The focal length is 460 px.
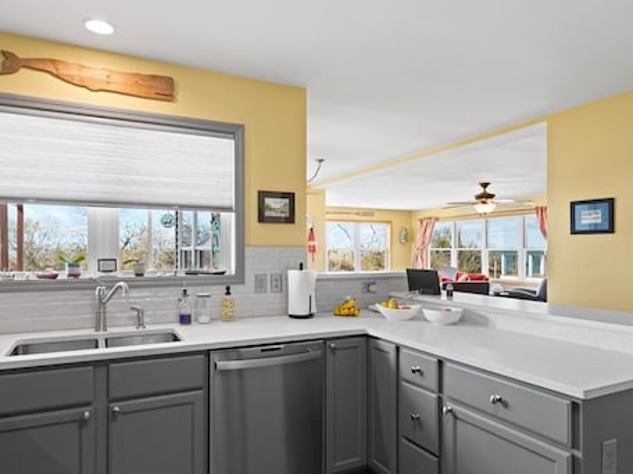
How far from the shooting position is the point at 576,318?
2183 millimetres

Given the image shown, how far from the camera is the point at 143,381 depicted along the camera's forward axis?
2094 mm

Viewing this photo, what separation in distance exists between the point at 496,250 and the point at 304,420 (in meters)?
8.71

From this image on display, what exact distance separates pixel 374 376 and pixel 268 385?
0.60 metres

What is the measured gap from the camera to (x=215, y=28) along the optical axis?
239cm

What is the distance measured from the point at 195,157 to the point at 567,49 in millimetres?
2288

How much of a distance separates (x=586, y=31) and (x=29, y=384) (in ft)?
10.2

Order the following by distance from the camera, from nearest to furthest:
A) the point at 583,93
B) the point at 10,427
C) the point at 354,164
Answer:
the point at 10,427 → the point at 583,93 → the point at 354,164

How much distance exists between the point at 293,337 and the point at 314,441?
568 mm

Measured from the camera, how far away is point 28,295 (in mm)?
2472

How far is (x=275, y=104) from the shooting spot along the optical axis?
10.4ft

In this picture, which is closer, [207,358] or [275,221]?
[207,358]

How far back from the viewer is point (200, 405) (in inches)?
87.1

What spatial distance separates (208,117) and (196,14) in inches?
30.6

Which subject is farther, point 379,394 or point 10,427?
point 379,394

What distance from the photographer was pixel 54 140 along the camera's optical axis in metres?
2.56

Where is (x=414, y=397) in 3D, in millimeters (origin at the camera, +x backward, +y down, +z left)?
(-2272, 775, -473)

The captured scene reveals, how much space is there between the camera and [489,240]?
10.4 metres

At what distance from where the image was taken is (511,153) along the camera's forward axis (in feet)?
17.2

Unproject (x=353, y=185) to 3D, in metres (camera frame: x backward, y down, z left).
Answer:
(-7.69, -0.87, -0.60)

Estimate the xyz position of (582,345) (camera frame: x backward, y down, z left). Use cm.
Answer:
(-212, 49, -120)

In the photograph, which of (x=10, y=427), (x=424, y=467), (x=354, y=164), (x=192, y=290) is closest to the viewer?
(x=10, y=427)

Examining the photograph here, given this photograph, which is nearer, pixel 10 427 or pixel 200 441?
pixel 10 427
